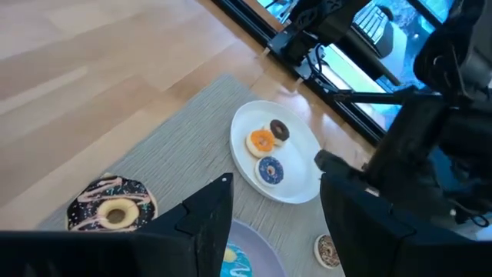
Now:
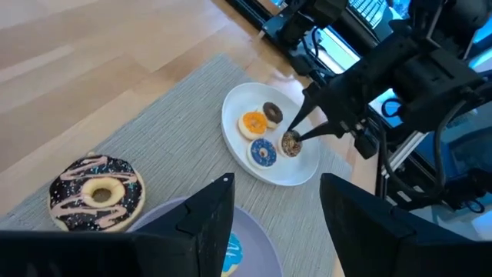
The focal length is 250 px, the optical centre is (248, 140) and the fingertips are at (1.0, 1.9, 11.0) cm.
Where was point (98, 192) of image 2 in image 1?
[113, 212]
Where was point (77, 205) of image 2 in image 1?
[93, 227]
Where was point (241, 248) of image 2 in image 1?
[251, 268]
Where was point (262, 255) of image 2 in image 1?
[271, 275]
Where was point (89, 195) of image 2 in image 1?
[105, 217]
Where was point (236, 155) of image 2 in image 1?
[244, 173]
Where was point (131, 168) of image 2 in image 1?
[144, 188]
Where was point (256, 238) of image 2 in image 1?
[265, 257]
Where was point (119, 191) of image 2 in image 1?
[133, 212]
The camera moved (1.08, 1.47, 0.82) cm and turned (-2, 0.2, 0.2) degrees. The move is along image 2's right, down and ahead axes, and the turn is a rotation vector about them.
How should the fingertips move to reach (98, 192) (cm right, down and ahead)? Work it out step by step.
In image 1: (113, 212)
Lens distortion: small
Corrected for the turn = (113, 212) rotated by (2, -0.2, -0.2) degrees = (113, 203)
Shift in x = 113 − 98 = 15 px
Pixels from centre = 113 − 248 = -135 px
Depth = (focal length × move right − pixels from centre × move ahead) / shift = (250 × 1.08 − (-135) × 0.82) / 15 = (270 − (-110.7)) / 15 = 380.7 / 15 = 25.4 cm
Right of the camera ≈ -15.4 cm
Down from the camera ≈ 5.3 cm
From the fingertips = (right, down, depth) − fingertips = (-15.4, 5.3, 25.4) − (1.0, 1.9, 11.0) = (-16.4, 3.4, 14.4) cm
Between the fingers? no
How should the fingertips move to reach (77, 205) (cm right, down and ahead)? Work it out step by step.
In image 1: (93, 227)
Lens distortion: small
Corrected for the turn = (93, 227) rotated by (2, -0.2, -0.2) degrees = (94, 218)
Shift in x = 94 − 77 = 17 px
Pixels from centre = 94 − 248 = -154 px
Depth = (focal length × move right − pixels from centre × move ahead) / shift = (250 × 1.08 − (-154) × 0.82) / 17 = (270 − (-126.28)) / 17 = 396.28 / 17 = 23.3 cm
Right of the camera ≈ -16.2 cm
Down from the camera ≈ 6.1 cm
From the fingertips = (right, down, depth) − fingertips = (-16.2, 6.1, 23.3) − (1.0, 1.9, 11.0) = (-17.2, 4.2, 12.3) cm
Between the fingers? no
